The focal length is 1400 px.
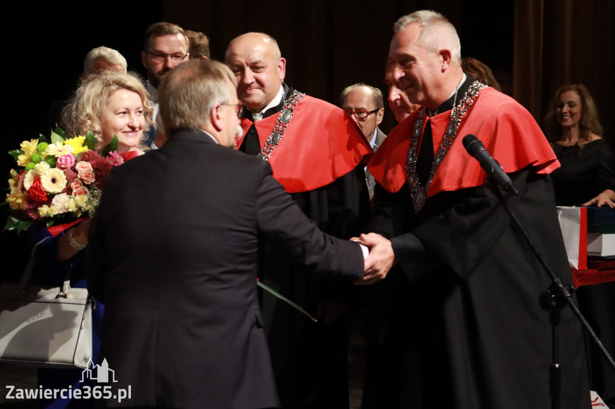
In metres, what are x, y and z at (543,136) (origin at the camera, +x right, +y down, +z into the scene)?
(0.89, -0.26, 5.25)

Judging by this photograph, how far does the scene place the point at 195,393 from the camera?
3.92m

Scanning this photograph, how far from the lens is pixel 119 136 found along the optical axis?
20.8ft

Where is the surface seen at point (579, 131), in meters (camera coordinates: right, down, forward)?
(2.05, -0.55, 10.55)

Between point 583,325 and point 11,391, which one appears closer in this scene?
point 583,325

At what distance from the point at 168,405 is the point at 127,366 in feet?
0.54

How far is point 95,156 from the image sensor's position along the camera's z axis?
5488 millimetres

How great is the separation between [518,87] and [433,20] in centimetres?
645

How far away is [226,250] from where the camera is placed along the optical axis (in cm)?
400

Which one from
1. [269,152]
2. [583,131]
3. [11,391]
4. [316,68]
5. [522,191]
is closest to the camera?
[522,191]

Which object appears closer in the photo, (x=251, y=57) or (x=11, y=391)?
(x=251, y=57)

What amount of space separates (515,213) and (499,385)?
628 mm

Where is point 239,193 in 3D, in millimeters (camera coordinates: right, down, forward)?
(-196, -32, 4051)

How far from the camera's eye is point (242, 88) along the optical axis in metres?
6.75

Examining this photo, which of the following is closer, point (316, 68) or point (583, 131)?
point (583, 131)

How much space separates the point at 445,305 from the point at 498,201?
0.43 m

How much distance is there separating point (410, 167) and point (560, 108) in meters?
5.15

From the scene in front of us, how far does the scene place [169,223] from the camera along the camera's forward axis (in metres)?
3.94

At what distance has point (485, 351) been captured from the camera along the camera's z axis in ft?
16.5

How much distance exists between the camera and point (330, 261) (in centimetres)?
462

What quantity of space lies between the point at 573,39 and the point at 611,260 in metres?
4.85

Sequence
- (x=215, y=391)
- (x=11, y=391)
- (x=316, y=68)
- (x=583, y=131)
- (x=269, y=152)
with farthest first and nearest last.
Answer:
(x=316, y=68)
(x=583, y=131)
(x=11, y=391)
(x=269, y=152)
(x=215, y=391)

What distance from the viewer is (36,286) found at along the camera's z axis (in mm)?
5539
